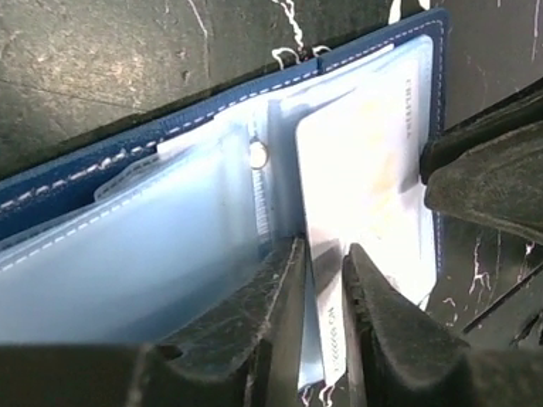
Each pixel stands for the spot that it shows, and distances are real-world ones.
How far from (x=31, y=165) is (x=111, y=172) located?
0.014 m

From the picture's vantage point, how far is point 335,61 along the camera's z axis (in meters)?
0.140

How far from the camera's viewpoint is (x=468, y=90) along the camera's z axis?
0.631 feet

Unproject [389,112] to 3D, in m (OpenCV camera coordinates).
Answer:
(0.033, -0.026, 0.154)

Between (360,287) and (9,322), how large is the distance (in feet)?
0.209

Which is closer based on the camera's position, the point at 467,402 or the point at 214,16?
the point at 467,402

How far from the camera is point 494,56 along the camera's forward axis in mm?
196

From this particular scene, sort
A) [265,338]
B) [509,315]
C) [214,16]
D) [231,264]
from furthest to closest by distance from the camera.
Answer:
[509,315] → [231,264] → [214,16] → [265,338]

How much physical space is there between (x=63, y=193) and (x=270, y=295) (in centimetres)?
4.2

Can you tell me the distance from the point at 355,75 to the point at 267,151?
0.032 m

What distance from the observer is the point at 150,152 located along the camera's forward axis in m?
0.115

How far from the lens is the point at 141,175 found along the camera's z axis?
114 millimetres

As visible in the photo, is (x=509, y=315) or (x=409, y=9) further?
(x=509, y=315)

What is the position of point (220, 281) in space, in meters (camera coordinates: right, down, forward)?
(-0.012, 0.018, 0.135)

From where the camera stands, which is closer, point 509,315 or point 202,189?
point 202,189

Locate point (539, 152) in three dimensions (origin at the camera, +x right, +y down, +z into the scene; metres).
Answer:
(0.072, -0.014, 0.142)

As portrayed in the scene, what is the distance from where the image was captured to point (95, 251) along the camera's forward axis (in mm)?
110

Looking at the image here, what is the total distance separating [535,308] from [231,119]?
0.292 metres

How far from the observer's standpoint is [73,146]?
0.106 meters

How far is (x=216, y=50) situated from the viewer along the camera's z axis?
0.389ft

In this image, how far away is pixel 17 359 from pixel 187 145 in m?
0.087

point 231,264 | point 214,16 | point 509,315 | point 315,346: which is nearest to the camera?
point 214,16

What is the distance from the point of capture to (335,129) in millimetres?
140
